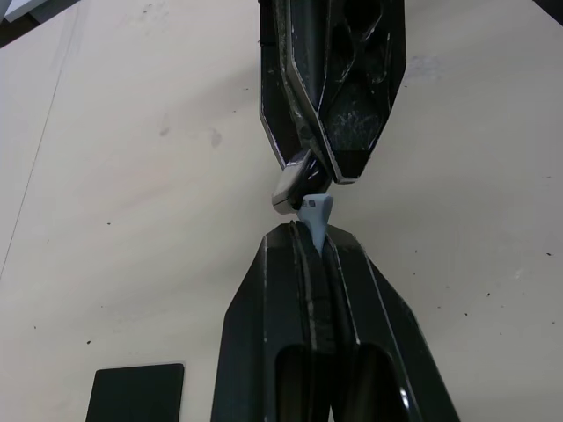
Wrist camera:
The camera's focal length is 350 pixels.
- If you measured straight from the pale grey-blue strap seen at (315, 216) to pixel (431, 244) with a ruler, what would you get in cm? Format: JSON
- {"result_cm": 8.9}
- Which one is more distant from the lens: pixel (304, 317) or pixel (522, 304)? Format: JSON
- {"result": "pixel (522, 304)"}
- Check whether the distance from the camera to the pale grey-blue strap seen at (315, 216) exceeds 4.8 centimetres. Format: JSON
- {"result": true}
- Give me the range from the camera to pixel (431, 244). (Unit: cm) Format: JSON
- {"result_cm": 14.7}
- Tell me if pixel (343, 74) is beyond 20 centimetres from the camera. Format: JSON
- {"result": false}
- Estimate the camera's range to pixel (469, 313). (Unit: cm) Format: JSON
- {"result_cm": 13.0}
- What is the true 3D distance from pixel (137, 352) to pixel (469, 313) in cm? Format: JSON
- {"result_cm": 16.8}
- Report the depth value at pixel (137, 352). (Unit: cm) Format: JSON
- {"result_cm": 18.9}
